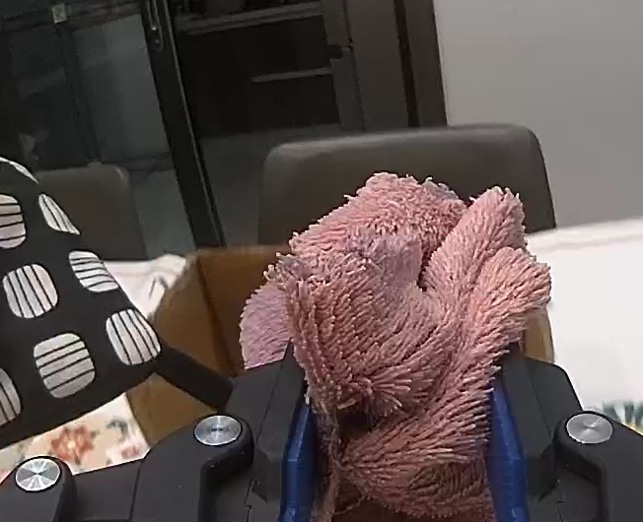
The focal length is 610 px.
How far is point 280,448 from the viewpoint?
80 millimetres

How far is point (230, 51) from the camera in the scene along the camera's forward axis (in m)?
3.470

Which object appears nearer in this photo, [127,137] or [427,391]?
[427,391]

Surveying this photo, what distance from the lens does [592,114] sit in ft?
4.425

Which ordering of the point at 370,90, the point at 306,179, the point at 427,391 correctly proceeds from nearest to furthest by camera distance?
the point at 427,391 → the point at 306,179 → the point at 370,90

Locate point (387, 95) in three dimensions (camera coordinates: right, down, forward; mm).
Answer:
(177, -452, 1610)

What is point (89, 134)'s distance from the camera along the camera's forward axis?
1798 mm

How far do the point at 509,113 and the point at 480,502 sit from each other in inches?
55.87

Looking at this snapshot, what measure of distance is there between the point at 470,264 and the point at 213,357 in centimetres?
37.5

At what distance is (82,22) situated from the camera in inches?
63.83

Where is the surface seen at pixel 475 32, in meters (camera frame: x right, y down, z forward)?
(0.357, -0.529, 1.313)

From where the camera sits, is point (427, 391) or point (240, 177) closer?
point (427, 391)

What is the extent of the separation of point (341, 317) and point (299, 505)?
0.030 m

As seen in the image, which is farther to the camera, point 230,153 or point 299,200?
point 230,153

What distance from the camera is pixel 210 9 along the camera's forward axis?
3570 mm

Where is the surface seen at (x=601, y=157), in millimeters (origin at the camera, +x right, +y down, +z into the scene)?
(701, -248, 1398)

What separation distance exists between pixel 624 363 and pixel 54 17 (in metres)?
1.773

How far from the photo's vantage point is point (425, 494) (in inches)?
3.78

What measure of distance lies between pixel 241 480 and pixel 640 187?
1589mm

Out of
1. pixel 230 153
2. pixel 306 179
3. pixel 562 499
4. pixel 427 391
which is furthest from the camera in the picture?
pixel 230 153

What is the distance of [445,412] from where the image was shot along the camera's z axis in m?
0.090

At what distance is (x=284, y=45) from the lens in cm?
338.3

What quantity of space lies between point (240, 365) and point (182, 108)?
132.5 centimetres
